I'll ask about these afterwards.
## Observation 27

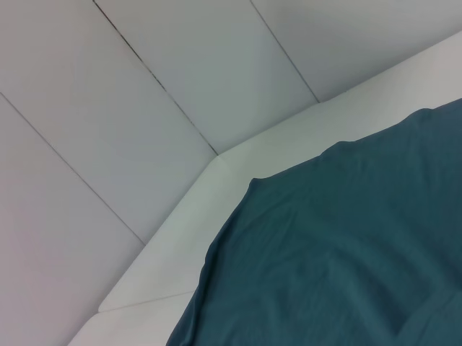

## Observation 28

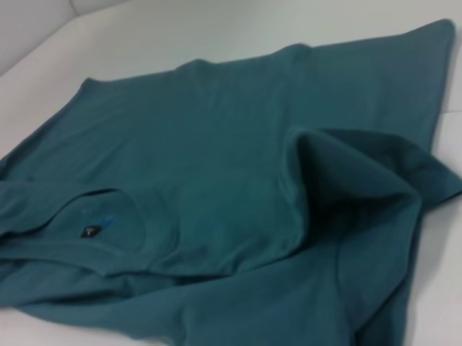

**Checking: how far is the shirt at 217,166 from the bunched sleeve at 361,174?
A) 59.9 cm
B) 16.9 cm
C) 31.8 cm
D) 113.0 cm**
B

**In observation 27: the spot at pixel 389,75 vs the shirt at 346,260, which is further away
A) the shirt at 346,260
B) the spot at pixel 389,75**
B

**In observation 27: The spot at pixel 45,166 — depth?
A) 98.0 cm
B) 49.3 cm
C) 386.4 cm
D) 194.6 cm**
A

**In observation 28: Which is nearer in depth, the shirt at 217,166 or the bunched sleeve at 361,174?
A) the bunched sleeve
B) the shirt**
A

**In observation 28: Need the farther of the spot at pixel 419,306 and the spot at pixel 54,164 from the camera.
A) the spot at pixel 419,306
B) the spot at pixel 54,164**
B

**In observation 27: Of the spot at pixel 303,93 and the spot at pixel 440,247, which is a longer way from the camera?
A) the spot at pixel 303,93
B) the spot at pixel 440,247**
A

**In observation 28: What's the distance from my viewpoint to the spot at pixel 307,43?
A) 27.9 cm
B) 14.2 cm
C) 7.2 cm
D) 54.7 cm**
D

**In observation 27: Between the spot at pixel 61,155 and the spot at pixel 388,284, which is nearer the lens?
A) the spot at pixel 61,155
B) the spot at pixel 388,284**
B

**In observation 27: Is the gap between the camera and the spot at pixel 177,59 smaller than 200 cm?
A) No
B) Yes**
B

